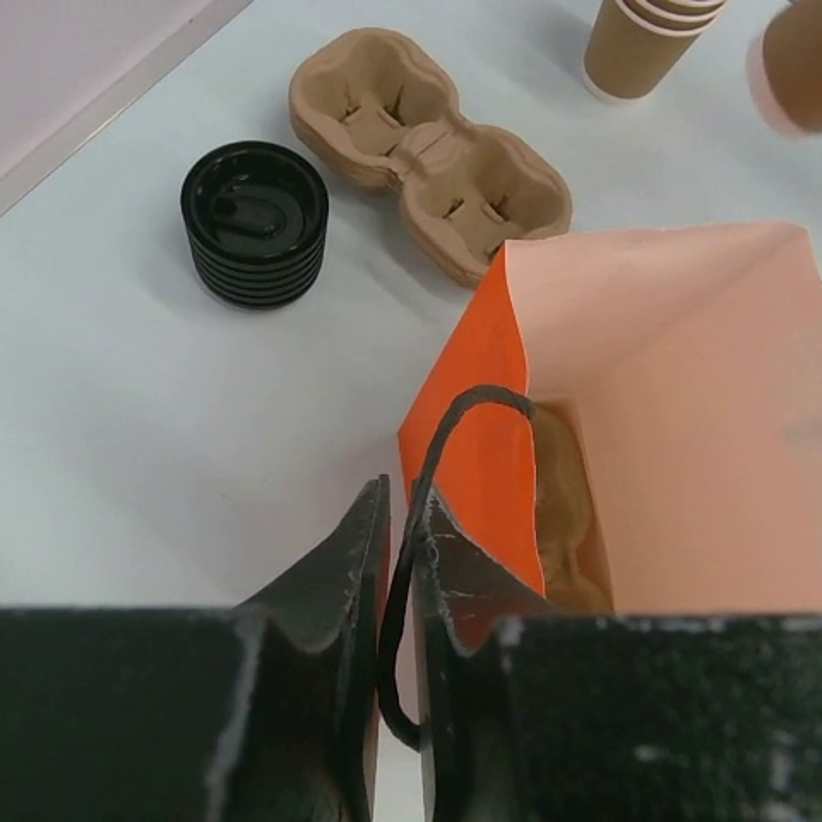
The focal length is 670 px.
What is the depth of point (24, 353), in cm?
44.3
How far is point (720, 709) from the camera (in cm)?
3.2
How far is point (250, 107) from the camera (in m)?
0.52
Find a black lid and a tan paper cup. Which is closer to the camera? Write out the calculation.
Black lid: at (256, 204), depth: about 43.1 cm
Tan paper cup: at (632, 52), depth: about 50.1 cm
Compare the depths: 43.1 < 50.1
Closer to the camera: black lid
